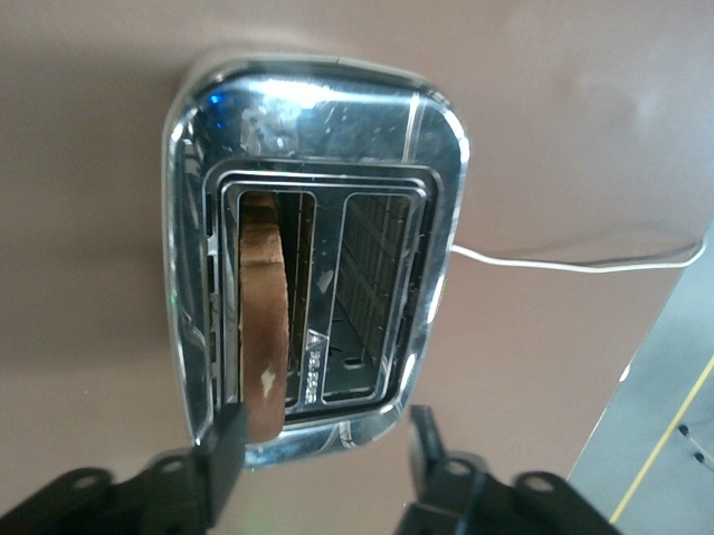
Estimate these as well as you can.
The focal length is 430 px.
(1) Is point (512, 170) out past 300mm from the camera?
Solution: yep
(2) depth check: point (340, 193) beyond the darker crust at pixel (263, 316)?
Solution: yep
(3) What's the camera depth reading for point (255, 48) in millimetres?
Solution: It's roughly 333mm from the lens.
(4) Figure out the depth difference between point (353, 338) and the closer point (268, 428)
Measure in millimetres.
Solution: About 110mm further away.
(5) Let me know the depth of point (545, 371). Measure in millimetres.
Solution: 640mm from the camera.
